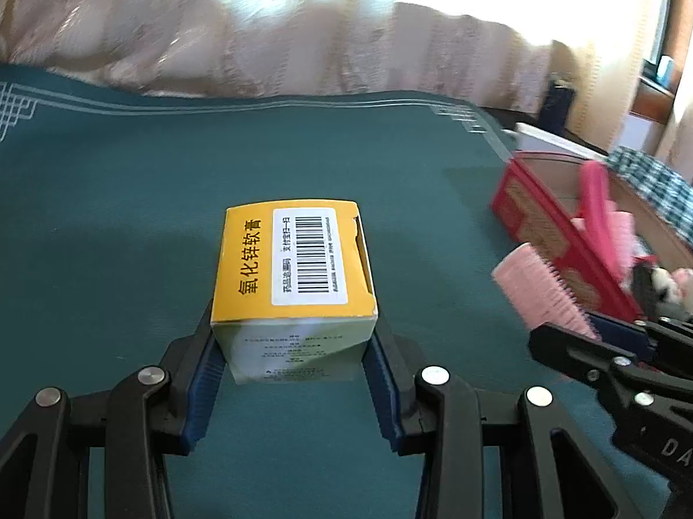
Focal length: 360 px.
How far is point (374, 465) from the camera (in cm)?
14.8
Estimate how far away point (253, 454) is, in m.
0.15
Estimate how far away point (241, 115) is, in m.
0.45
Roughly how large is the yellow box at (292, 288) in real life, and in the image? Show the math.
Physical span: about 6.0 cm
Edges: (290, 200), (296, 381)
Span in the image = sqrt((296 - 290)^2 + (381 - 200)^2) = 181 px
